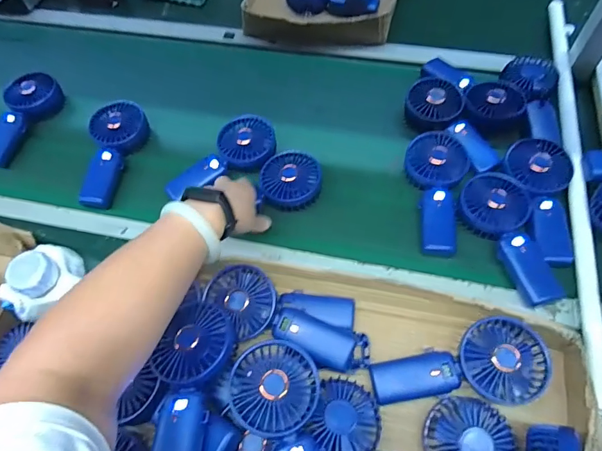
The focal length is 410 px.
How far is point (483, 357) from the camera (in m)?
0.420
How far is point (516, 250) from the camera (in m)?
0.507
